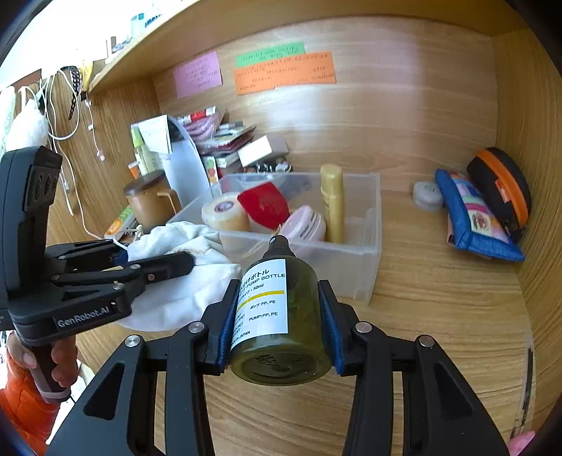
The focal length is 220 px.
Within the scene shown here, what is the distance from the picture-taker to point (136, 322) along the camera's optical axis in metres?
0.115

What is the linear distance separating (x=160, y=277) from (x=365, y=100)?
39.0cm

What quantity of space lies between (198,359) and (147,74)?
0.606 meters

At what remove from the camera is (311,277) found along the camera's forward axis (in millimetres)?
100

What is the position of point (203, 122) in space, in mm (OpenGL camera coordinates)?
(-147, 218, -370)

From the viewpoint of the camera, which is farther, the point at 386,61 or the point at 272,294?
the point at 386,61

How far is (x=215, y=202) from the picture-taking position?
305mm

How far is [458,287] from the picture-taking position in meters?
0.185

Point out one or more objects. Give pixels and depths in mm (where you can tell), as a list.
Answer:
- black-orange case (502,186)
- bin (369,246)
- blue pouch (474,218)
- dark green pump spray bottle (278,316): 75 mm

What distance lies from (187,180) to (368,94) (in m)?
0.389

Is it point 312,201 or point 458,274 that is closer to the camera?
point 458,274

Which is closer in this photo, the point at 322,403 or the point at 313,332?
the point at 313,332

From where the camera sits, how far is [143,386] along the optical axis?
0.048 metres

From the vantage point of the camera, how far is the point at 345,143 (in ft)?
1.211

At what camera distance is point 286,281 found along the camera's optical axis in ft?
0.293

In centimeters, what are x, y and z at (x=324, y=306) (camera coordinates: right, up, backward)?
(2.0, -3.2, -9.0)

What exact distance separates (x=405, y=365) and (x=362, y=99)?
38.8cm

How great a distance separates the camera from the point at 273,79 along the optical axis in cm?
34.0
